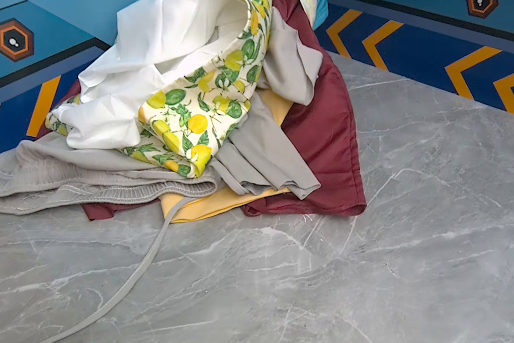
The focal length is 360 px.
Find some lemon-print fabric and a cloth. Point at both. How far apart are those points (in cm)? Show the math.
Lemon-print fabric: at (189, 116), depth ≈ 38.2 cm
Cloth: at (168, 87), depth ≈ 38.5 cm
Offset across the image ≈ 3.8 cm
Depth offset = 38.5 - 38.2 = 0.3 cm
Distance = √(offset across the image² + depth offset²) = √(3.8² + 0.3²) = 3.8 cm
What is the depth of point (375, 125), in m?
0.51
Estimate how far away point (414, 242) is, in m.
0.38
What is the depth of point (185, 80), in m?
0.39
